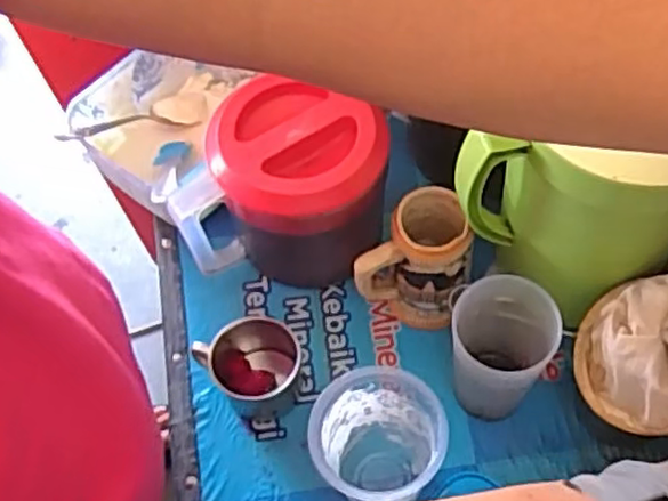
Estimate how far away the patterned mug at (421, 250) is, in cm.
64.8
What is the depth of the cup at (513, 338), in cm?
60.2
